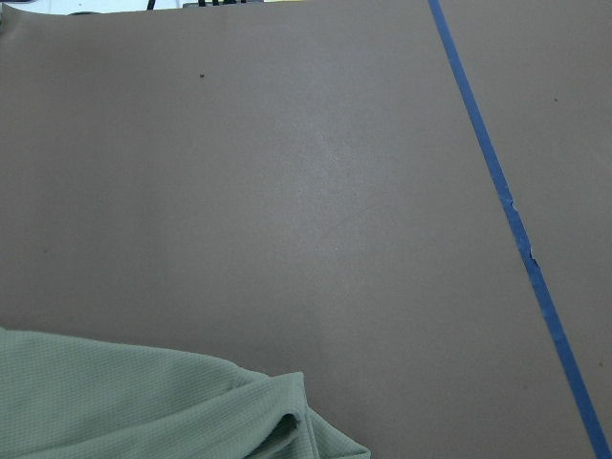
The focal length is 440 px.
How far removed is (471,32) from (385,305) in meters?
0.27

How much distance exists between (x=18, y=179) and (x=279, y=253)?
192mm

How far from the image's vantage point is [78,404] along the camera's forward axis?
0.25 metres

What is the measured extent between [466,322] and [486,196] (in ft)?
0.33

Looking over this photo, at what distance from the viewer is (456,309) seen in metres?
0.29

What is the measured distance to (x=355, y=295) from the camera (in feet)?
0.96

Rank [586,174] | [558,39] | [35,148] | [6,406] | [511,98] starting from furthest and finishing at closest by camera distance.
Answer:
[558,39] → [511,98] → [586,174] → [35,148] → [6,406]

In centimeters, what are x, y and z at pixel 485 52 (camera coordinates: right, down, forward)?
(15.8, -15.6, 39.2)

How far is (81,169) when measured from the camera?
0.32m

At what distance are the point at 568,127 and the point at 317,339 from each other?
27.3cm

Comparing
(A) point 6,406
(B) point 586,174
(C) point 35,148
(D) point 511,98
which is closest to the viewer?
(A) point 6,406

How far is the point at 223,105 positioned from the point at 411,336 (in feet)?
0.73

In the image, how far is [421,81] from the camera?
373mm

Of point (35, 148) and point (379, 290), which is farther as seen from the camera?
point (35, 148)

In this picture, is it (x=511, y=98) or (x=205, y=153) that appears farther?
(x=511, y=98)

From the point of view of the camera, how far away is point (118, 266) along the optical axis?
0.949ft

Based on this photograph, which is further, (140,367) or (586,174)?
(586,174)

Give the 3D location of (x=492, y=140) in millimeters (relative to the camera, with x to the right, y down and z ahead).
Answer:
(149, -71, 354)

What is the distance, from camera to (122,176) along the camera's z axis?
316mm

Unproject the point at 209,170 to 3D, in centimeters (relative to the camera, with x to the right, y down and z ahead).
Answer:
(-7.1, -4.2, 32.4)

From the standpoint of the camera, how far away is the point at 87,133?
12.98 inches

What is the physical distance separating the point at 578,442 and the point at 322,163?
0.24m

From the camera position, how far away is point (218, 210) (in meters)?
0.31
